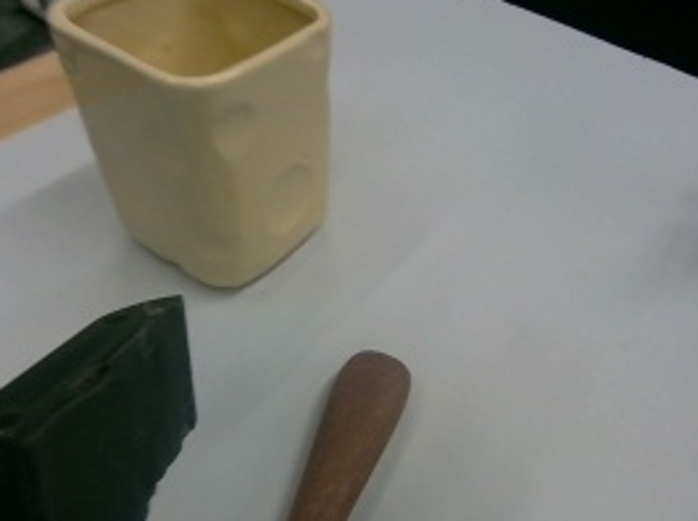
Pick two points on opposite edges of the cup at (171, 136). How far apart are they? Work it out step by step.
Real size ≈ 9.6 cm
Edges: (88, 136), (327, 136)
Size in pixels = 327 - 88 = 239 px
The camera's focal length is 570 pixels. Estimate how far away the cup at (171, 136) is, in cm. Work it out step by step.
Depth = focal length · real size / size in pixels = 570 · 9.6 / 239 = 22.9 cm
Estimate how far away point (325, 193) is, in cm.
28.0
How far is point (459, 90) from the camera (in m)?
0.403
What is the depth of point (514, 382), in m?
0.256
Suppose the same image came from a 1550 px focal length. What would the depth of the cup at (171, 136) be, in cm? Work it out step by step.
Depth = focal length · real size / size in pixels = 1550 · 9.6 / 239 = 62.3 cm
